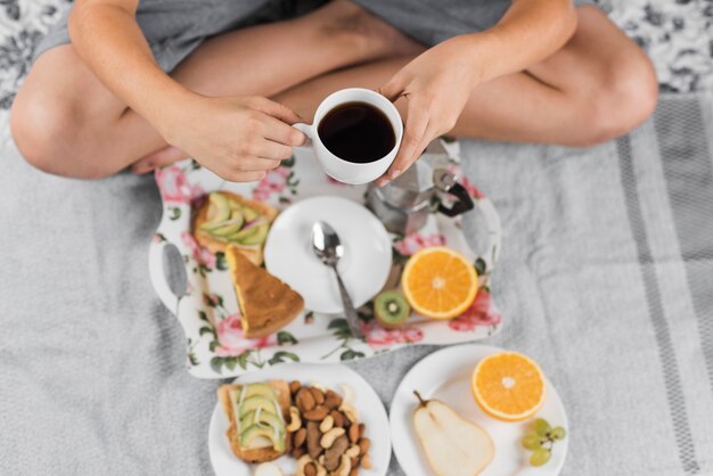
What's the distance to the serving tray at (310, 328) from the camera position? Answer in cm.
=> 117.2 centimeters
So how far away from us is the spot at (257, 213) in this picture? Answer in cm.
=> 119.1 centimeters
Where along the depth axis is the spot at (34, 137), counting from the camera? Answer in cm.
=> 113.2 centimeters
